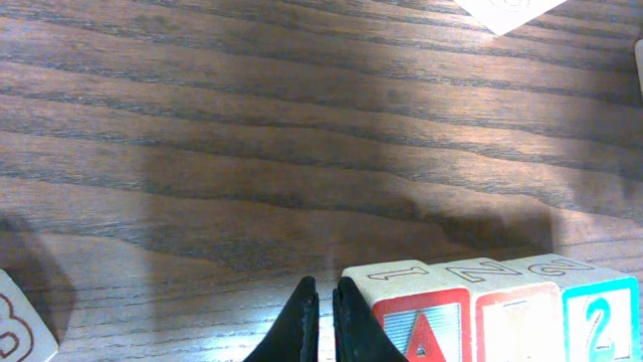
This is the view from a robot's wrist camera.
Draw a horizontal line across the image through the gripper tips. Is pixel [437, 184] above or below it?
Above.
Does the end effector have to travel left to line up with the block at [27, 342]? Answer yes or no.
Yes.
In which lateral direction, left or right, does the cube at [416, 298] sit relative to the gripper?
Right.
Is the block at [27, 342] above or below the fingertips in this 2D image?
Below.
